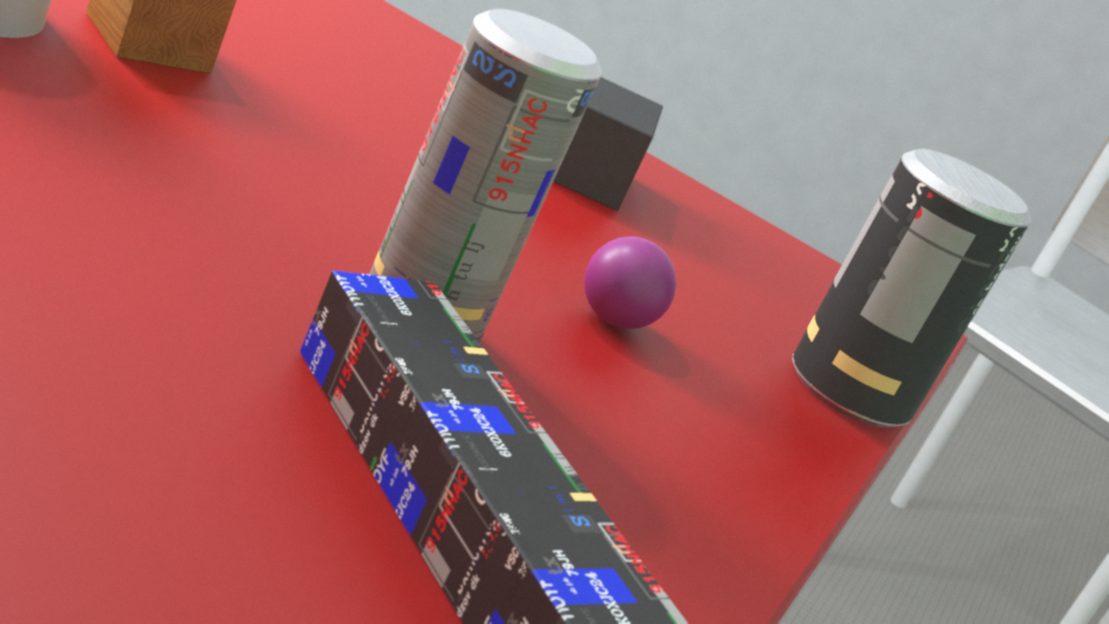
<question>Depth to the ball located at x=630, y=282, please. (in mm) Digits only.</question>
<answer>715</answer>
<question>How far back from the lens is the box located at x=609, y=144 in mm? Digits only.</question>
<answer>860</answer>
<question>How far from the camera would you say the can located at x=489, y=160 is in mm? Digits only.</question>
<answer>601</answer>
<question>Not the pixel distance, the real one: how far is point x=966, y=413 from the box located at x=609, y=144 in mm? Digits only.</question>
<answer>2423</answer>
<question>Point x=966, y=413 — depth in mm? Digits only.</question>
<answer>3135</answer>
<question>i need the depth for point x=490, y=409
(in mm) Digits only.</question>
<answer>544</answer>
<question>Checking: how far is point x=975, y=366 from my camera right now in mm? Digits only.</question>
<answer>2541</answer>
